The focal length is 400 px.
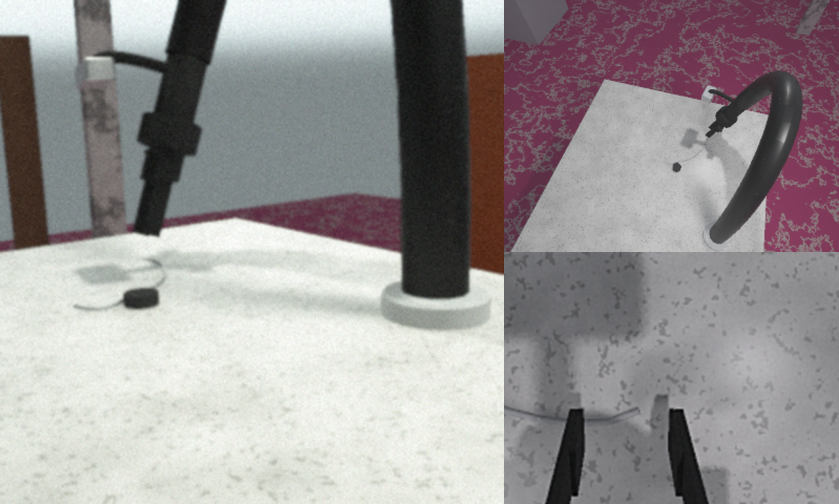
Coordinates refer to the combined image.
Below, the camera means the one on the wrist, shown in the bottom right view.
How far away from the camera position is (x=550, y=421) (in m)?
0.202

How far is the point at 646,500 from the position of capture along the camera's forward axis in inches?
8.22

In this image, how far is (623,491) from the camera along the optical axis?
209 millimetres

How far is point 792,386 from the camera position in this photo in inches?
7.94

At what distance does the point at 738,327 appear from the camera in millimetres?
199

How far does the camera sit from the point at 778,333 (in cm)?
19.9
